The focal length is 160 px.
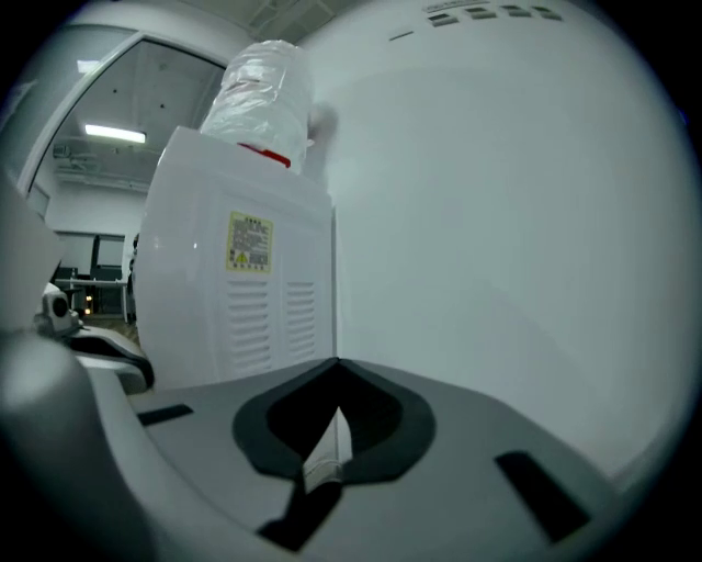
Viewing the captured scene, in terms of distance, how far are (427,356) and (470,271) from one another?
11.7 cm

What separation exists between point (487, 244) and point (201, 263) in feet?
1.034

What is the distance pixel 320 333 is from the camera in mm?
280

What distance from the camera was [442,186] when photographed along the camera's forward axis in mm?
183

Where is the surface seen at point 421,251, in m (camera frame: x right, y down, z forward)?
(0.095, -0.035, 0.201)

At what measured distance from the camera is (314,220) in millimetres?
268

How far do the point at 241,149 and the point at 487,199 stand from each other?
1.025ft

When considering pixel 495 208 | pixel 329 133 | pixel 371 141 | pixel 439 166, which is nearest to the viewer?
pixel 495 208

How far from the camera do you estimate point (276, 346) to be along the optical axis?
0.701 ft

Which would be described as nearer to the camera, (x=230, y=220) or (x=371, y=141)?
(x=230, y=220)

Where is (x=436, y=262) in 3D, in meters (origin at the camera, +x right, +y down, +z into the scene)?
(0.109, -0.020, 0.190)

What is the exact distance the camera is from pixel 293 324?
0.237m

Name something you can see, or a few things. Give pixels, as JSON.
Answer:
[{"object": "plastic-wrapped bottle", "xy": [260, 97]}]

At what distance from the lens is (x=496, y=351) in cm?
14.2

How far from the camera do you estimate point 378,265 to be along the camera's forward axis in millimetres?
237

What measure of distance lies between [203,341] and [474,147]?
0.405 metres

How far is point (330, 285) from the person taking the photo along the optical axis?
0.967 ft

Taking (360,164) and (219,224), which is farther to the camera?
(360,164)
